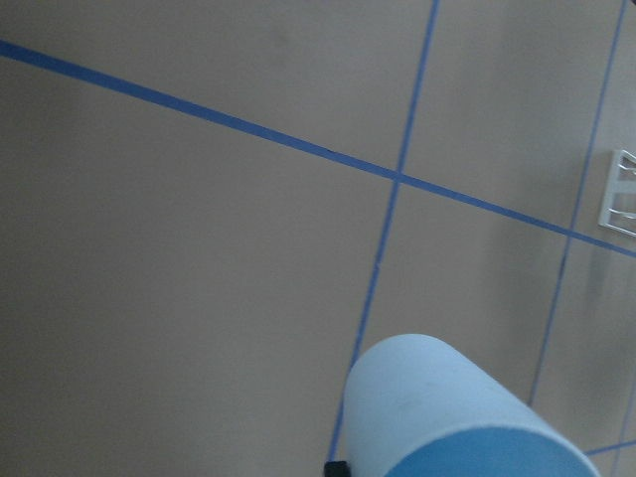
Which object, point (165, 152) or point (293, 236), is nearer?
point (165, 152)

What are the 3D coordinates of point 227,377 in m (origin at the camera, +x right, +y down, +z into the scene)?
(-0.086, 0.128, 0.435)

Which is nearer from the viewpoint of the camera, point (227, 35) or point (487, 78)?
point (227, 35)

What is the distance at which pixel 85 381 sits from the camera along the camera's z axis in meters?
0.36

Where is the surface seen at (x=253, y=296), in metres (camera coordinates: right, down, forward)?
(-0.062, 0.053, 0.441)

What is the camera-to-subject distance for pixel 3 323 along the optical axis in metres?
0.33

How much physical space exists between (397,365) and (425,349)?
16 millimetres

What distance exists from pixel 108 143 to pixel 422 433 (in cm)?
31.9

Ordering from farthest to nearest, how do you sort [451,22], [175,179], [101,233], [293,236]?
[451,22] > [293,236] > [175,179] > [101,233]

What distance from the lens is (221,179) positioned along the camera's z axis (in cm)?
40.7

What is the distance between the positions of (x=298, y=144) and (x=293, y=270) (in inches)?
4.90

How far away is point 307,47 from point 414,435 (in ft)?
1.29

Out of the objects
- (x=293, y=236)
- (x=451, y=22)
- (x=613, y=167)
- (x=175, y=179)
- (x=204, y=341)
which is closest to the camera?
(x=175, y=179)

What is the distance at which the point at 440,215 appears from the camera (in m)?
0.58

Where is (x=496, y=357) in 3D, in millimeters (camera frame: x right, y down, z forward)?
(267, 174, 694)

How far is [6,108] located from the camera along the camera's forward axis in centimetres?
31.3

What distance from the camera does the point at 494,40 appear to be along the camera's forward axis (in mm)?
592

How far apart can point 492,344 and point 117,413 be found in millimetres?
519

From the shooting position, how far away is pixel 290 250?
45.8cm

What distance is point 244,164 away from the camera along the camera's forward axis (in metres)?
0.42

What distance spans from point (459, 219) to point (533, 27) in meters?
0.29

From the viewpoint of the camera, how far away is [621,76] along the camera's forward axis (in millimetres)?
796
